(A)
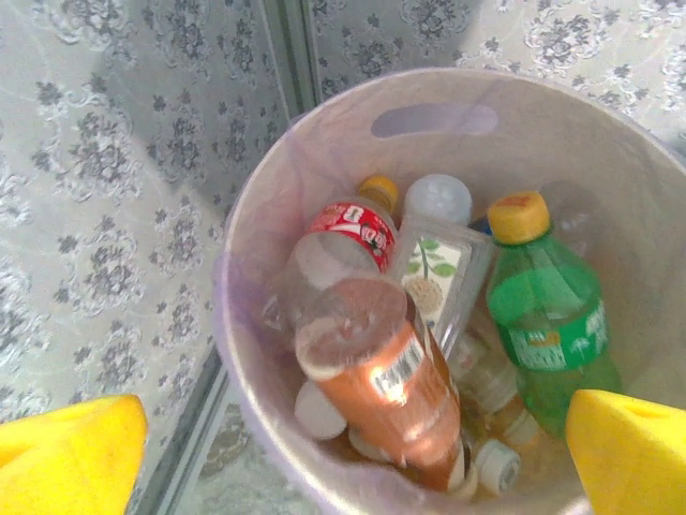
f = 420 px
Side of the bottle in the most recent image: right.
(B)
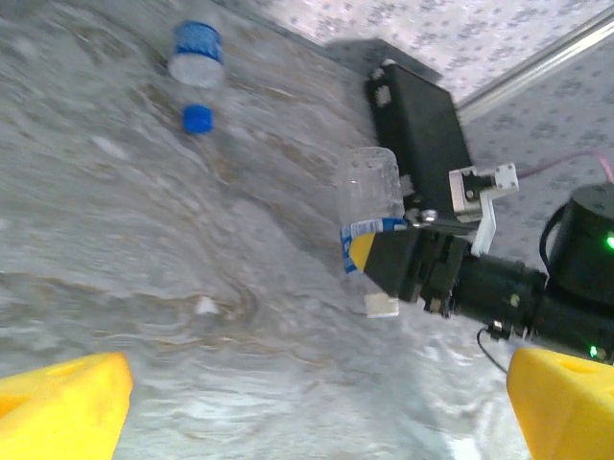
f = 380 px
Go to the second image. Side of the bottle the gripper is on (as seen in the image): right
